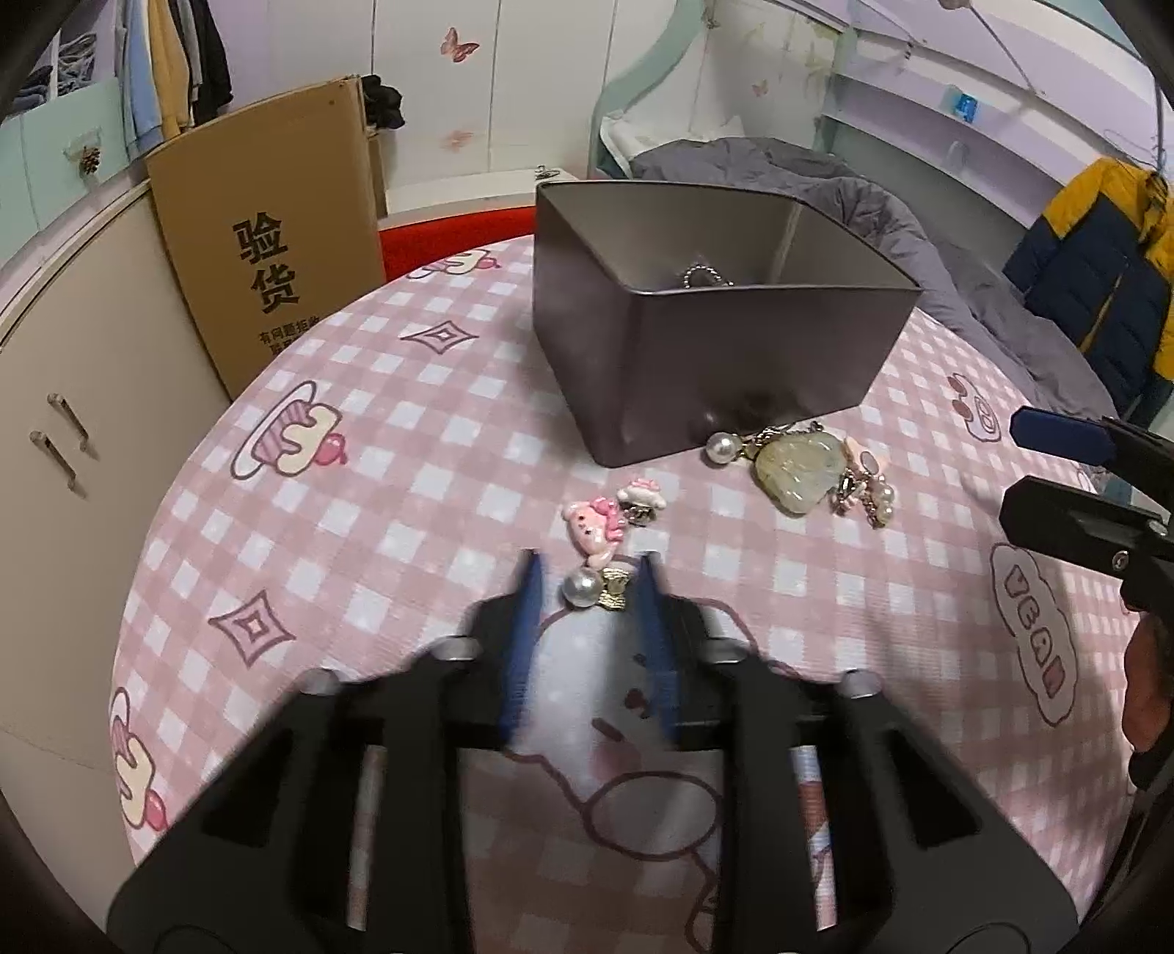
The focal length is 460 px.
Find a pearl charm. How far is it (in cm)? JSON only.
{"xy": [723, 448], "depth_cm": 15.6}
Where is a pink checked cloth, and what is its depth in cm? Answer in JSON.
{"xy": [373, 488], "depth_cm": 14.0}
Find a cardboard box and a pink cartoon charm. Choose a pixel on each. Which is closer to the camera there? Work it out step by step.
Cardboard box: at (263, 197), depth: about 57.1 cm
Pink cartoon charm: at (596, 525), depth: about 13.8 cm
Compare the depths: 13.8 < 57.1
Closer: pink cartoon charm
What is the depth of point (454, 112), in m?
1.12
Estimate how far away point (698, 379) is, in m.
0.13
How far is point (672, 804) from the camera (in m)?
0.09
